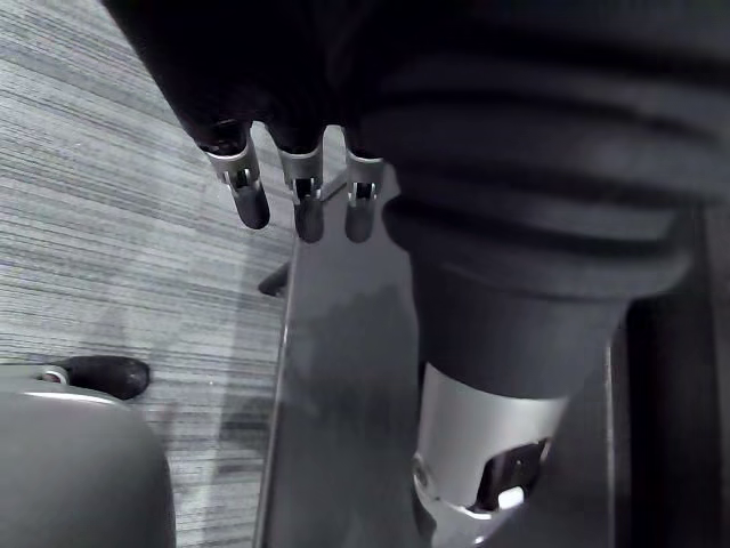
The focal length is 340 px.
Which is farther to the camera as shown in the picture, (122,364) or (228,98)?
(122,364)

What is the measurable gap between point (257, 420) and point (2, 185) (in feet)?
1.588

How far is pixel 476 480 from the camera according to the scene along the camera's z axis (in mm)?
79

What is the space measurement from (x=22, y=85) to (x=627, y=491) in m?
0.738

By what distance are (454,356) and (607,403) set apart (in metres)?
0.088

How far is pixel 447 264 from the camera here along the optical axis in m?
0.061

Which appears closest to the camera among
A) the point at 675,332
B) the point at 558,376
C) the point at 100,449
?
the point at 558,376

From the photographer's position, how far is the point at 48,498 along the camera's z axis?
0.136 metres

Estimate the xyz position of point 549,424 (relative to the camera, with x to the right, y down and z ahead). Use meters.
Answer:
(0.040, 0.032, 0.078)

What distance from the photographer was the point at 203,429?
54.8cm

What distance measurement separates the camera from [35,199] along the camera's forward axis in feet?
1.501

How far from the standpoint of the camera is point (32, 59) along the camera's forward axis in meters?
0.462

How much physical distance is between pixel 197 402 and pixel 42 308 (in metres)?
0.241

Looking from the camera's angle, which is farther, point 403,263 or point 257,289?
point 257,289

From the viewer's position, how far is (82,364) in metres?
0.468

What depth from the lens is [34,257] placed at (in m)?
0.454

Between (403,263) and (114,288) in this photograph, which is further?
(114,288)

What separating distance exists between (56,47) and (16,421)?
58.3 cm

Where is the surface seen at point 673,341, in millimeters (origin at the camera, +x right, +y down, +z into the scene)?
(96, 19, 109)

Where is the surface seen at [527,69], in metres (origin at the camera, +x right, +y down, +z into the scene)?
(0.019, -0.026, 0.042)

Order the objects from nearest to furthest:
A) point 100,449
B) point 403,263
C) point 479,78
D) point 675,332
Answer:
1. point 479,78
2. point 675,332
3. point 100,449
4. point 403,263

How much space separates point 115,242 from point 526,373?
0.603 m

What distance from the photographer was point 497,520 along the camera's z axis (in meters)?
0.095
